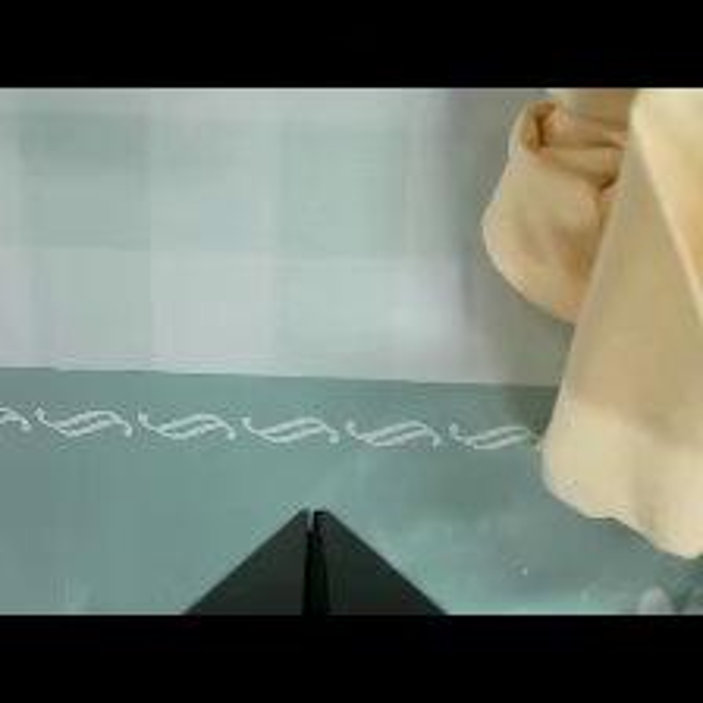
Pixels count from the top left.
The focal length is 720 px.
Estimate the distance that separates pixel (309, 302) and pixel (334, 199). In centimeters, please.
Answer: That's roughly 3.5 centimeters.
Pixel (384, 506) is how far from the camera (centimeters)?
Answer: About 26.7 centimeters.
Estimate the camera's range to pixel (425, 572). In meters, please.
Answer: Roughly 0.274 meters from the viewpoint.
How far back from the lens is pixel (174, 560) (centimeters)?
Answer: Its depth is about 27.2 centimeters.
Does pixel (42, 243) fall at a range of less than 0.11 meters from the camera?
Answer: no
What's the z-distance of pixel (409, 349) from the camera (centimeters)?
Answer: 25.2 centimeters, roughly.
